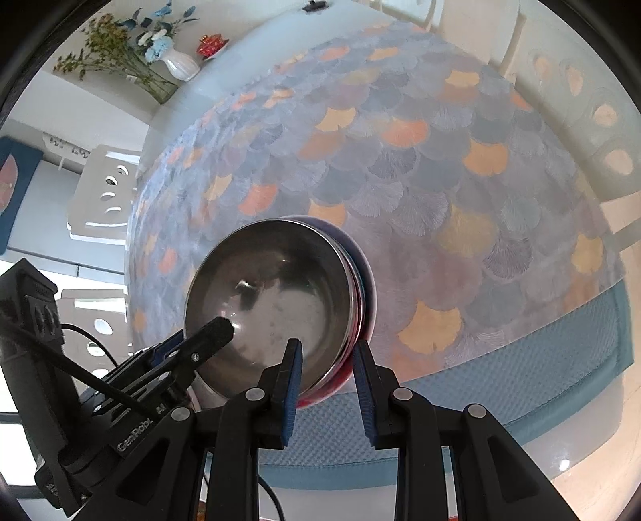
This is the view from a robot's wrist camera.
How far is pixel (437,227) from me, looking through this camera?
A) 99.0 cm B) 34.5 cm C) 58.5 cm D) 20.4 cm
D)
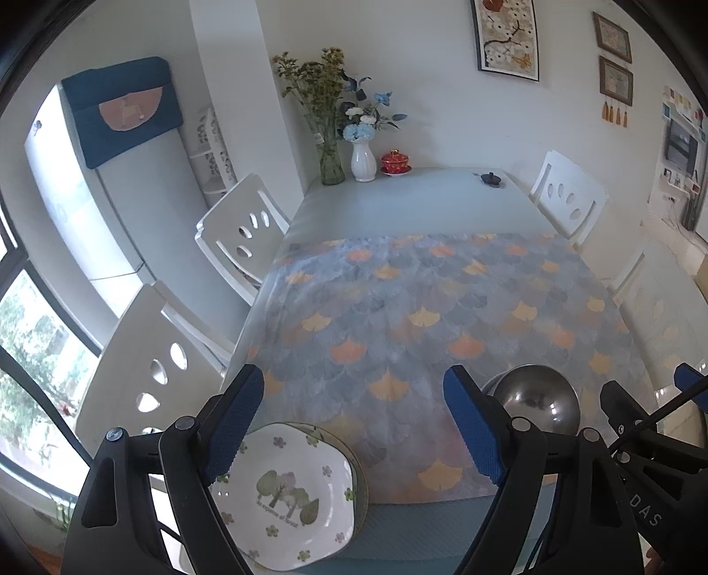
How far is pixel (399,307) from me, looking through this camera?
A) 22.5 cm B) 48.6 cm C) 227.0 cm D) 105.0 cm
B)
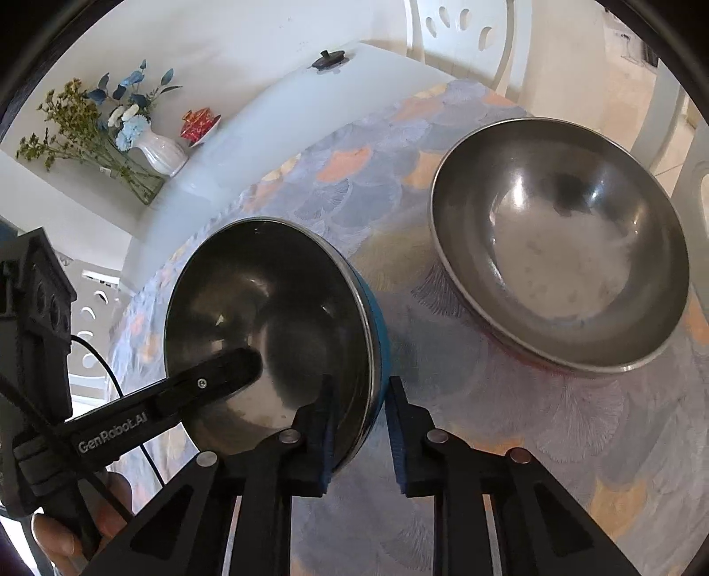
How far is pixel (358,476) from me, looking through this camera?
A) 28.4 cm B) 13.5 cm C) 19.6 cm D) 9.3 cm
B)
